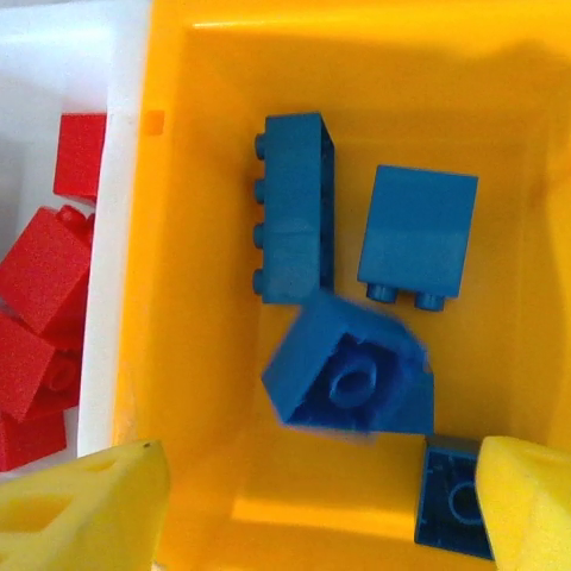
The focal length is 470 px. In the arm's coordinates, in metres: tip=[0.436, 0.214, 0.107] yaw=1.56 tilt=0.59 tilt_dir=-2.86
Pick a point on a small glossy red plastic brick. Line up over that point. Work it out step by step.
Small glossy red plastic brick: pixel (29, 375)
Where the gripper would land: (349, 422)
Error right in the image ≈ -0.122 m
Error up in the image ≈ 0.012 m
Image right, in the arm's axes = (cos(yaw), sin(yaw)) = (cos(1.56), sin(1.56)) = (0.011, 1.000)
Image up, in the arm's axes = (-sin(yaw), cos(yaw)) = (-1.000, 0.011)
Move = error right × image right + error up × image up = -0.122 × (0.011, 1.000) + 0.012 × (-1.000, 0.011) = (-0.013, -0.122) m
Goal = tip + move = (0.436, 0.214) + (-0.013, -0.122) = (0.423, 0.092) m
Length of the move = √((-0.013)² + (-0.122)²) = 0.123 m
Lined up before moving (within 0.02 m)? 0.123 ≥ 0.02, so no
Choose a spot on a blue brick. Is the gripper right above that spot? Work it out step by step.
Blue brick: pixel (420, 211)
Where the gripper would land: (349, 422)
Error right in the image ≈ 0.022 m
Error up in the image ≈ 0.063 m
Image right, in the arm's axes = (cos(yaw), sin(yaw)) = (cos(1.56), sin(1.56)) = (0.011, 1.000)
Image up, in the arm's axes = (-sin(yaw), cos(yaw)) = (-1.000, 0.011)
Move = error right × image right + error up × image up = 0.022 × (0.011, 1.000) + 0.063 × (-1.000, 0.011) = (-0.063, 0.023) m
Goal = tip + move = (0.436, 0.214) + (-0.063, 0.023) = (0.373, 0.237) m
Length of the move = √((-0.063)² + 0.023²) = 0.067 m
Lined up (within 0.02 m)? 0.067 ≥ 0.02, so no
